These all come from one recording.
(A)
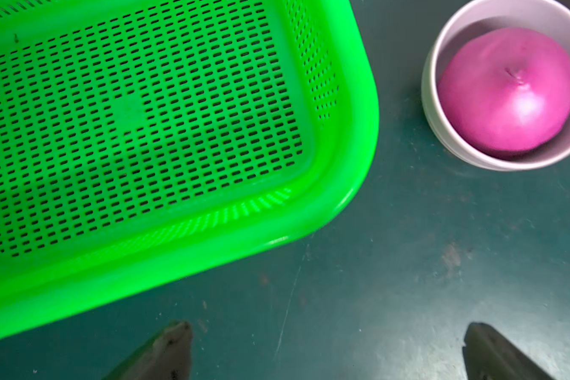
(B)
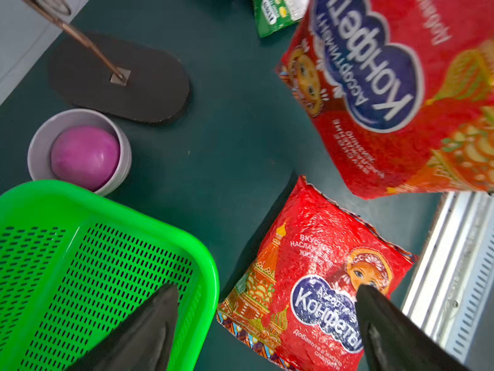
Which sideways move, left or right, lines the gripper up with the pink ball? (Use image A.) Right.
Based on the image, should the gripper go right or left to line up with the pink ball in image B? Left.
